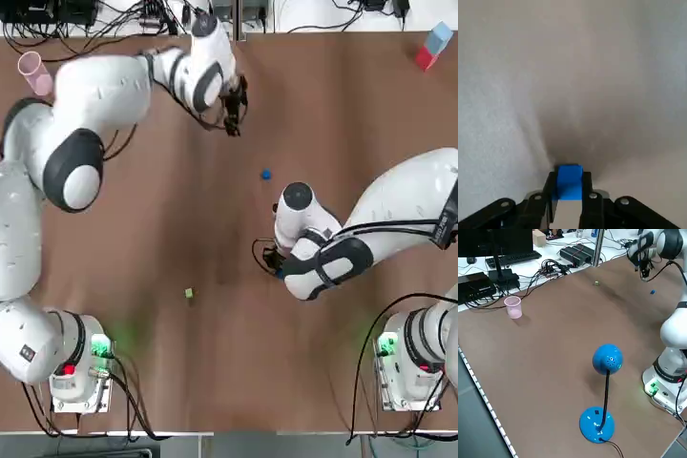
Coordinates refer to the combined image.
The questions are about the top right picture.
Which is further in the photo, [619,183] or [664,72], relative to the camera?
[619,183]

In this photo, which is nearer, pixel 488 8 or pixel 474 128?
pixel 488 8

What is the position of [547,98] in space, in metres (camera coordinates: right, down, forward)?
(-0.019, -0.013, 0.144)

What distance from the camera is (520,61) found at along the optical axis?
0.137m

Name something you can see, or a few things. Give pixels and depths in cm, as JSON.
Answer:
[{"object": "held blue cube", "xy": [570, 180], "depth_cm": 13.5}]

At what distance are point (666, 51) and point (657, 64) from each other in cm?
1.1

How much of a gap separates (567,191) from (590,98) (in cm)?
7.1

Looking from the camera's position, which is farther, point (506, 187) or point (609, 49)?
point (506, 187)

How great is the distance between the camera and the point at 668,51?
0.134 meters

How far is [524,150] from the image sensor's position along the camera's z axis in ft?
0.507

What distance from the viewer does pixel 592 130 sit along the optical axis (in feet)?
0.490

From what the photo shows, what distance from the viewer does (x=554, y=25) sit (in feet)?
0.430

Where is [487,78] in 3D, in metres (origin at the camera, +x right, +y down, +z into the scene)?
(-0.063, -0.027, 0.140)

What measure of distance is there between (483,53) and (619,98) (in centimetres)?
10.6

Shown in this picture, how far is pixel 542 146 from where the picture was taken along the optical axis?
153 mm

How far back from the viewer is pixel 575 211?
0.549ft

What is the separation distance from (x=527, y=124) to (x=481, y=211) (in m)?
0.067

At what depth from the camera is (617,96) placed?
0.143 meters
